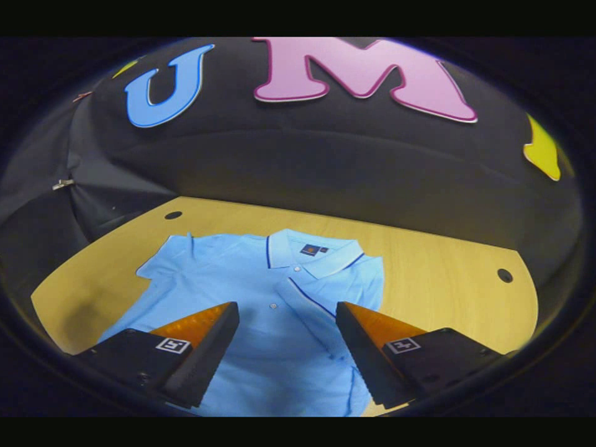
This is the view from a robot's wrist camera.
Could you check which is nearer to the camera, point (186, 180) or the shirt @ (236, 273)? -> shirt @ (236, 273)
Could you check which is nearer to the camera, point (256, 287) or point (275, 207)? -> point (256, 287)
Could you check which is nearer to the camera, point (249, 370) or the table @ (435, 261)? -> point (249, 370)
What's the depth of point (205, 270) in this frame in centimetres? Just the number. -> 28.3
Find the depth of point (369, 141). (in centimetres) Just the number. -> 29.4
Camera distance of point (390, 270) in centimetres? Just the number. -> 30.4
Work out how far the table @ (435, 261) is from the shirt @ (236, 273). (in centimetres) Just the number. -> 41.5
